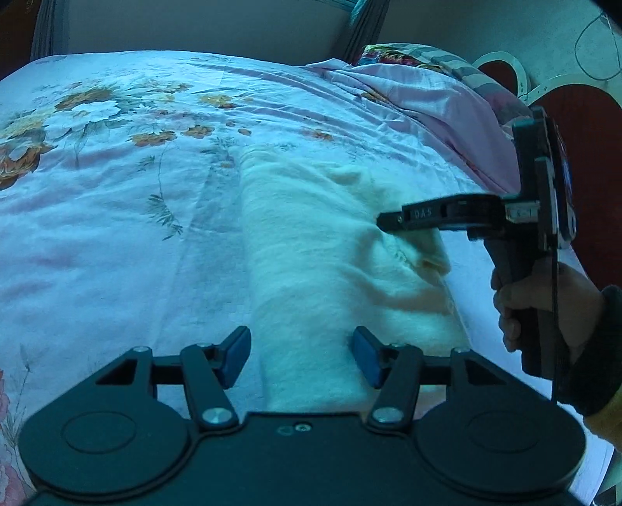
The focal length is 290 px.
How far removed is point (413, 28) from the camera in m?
1.33

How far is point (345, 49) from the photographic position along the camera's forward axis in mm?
1382

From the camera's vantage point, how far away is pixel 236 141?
358mm

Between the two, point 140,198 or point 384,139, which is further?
point 384,139

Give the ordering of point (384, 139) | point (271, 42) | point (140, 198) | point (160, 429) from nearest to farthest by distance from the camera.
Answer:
point (160, 429) → point (140, 198) → point (384, 139) → point (271, 42)

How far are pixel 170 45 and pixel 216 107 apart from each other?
133.5 centimetres

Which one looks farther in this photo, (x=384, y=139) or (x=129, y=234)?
(x=384, y=139)

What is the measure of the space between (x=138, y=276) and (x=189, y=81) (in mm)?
523

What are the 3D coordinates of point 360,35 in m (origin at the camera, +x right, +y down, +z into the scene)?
(0.337, -1.357, 1.310)

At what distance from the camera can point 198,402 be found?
6.4 centimetres

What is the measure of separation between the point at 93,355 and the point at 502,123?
997mm

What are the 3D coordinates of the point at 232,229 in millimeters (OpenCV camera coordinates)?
(-61, -29, 244)

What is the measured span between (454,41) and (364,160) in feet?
5.32

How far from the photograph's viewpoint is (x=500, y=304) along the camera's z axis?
0.17 m

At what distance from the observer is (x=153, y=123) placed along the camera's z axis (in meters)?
0.33

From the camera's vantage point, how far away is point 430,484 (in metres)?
0.04

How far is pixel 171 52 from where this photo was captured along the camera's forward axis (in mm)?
732
